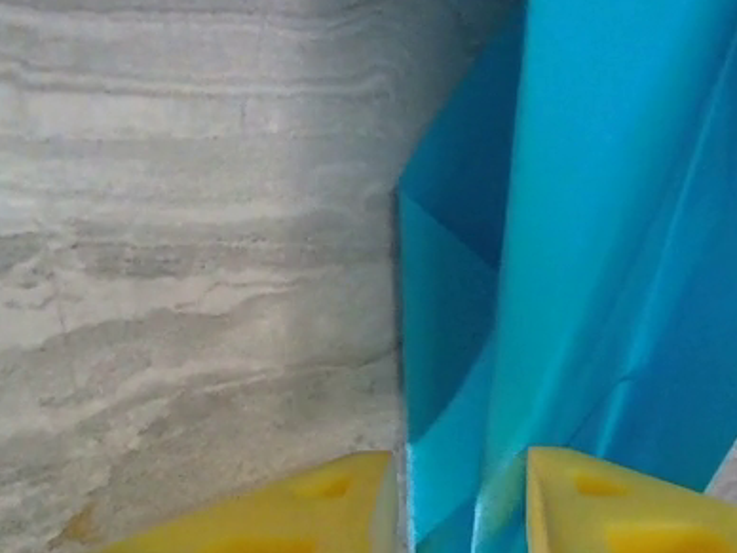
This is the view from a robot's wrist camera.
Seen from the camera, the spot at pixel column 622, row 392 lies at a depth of 113 mm.
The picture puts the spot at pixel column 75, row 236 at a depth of 76 mm.
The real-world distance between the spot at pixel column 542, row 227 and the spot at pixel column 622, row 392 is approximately 36 mm.
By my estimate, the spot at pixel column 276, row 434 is 94 mm from the camera.
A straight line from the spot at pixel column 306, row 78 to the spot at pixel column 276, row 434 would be 43 mm long.
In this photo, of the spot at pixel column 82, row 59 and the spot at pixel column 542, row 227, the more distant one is the spot at pixel column 542, row 227.
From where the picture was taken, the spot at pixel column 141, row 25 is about 72 mm away.
